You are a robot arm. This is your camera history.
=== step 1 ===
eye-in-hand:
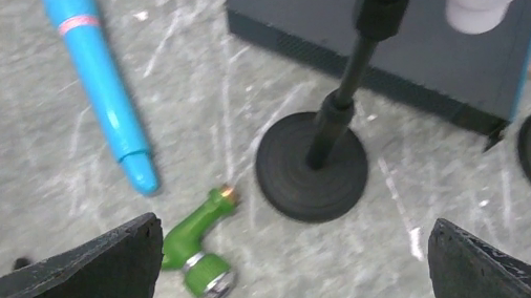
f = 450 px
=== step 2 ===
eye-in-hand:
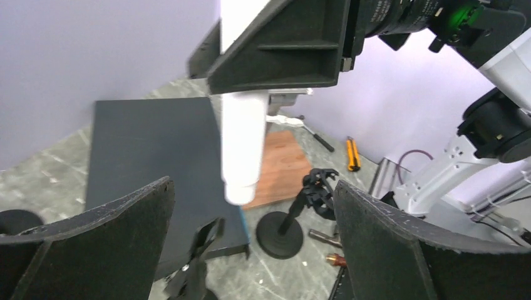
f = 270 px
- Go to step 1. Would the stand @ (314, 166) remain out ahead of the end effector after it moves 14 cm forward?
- Yes.
